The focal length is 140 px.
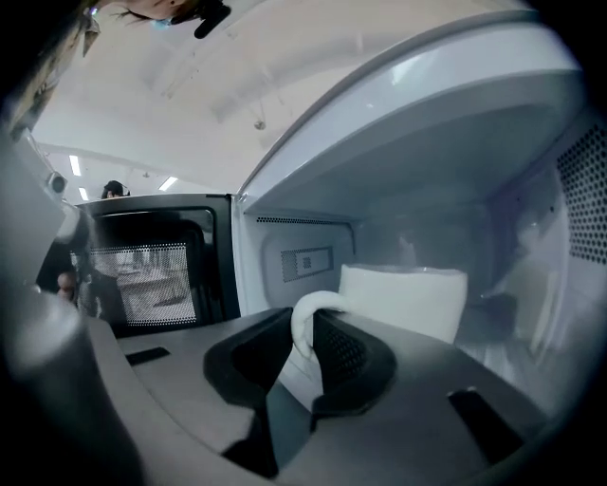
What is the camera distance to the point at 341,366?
0.068 meters

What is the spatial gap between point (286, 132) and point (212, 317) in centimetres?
22.8

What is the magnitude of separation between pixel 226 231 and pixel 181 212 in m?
0.064

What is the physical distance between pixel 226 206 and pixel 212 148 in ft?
10.689

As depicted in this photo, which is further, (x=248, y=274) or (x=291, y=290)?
(x=291, y=290)

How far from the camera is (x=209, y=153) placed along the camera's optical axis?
7.391 ft

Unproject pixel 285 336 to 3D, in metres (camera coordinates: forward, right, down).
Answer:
(0.092, -0.014, 0.071)

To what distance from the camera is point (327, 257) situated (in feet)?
1.015

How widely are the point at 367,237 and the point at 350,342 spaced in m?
0.295

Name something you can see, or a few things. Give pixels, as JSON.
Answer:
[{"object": "white cup", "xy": [407, 299]}]

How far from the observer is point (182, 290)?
0.154 metres

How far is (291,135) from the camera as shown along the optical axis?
0.087 meters

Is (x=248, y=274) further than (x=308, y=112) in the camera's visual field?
Yes

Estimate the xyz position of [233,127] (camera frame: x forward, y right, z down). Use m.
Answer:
(2.464, -1.553, -2.432)

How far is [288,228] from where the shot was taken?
234 mm

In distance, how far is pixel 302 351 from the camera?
93 mm

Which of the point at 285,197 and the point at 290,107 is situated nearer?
the point at 285,197

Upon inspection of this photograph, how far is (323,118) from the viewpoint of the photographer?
0.065m
